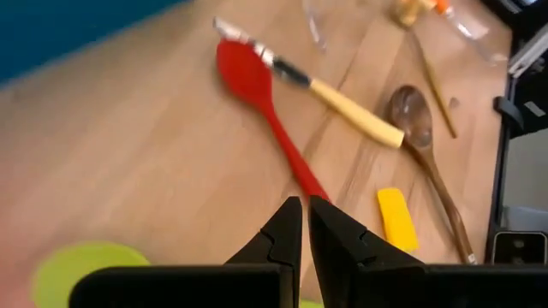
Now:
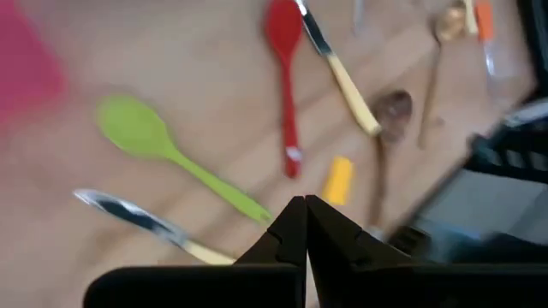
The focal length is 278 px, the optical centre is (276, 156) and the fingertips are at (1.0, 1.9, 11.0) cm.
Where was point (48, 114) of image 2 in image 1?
out of view
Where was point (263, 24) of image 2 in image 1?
[223, 82]
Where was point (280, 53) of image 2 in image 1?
[259, 106]
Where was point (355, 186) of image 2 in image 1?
[419, 214]
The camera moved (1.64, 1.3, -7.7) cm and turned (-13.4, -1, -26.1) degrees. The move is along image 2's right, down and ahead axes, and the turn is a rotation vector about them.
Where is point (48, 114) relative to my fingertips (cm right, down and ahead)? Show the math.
Same point in image 1: out of view, so can't triangulate
Depth by eye: about 22.6 cm
Right of the camera: about -18.8 cm
Down from the camera: about -3.5 cm
From the fingertips = (right, down, depth) - fingertips = (-18.8, -3.5, 22.6) - (1.0, 1.9, 11.0) = (-19.8, -5.4, 11.6) cm
Between the fingers? no
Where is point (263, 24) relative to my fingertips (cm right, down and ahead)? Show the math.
Same point in image 1: (223, 82)
Lens distortion: small
With the camera's turn undone = (223, 82) rotated by (13.4, 1, 26.1) degrees = (280, -8)
Disparity in y = -8 - 24 = -32 px
Pixels from centre = -8 - 156 = -164 px
Depth = (focal length * move down - pixels from centre * move ahead) / disparity = (278 * 1.3 - (-164) * (-7.7)) / (-32) = (361.4 - 1262.8) / (-32) = -901.4 / (-32) = 28.2 cm
Right of the camera: about -1.3 cm
Down from the camera: about -13.5 cm
From the fingertips = (right, down, depth) - fingertips = (-1.3, -13.5, 28.2) - (1.0, 1.9, 11.0) = (-2.3, -15.4, 17.2) cm
Between the fingers? no
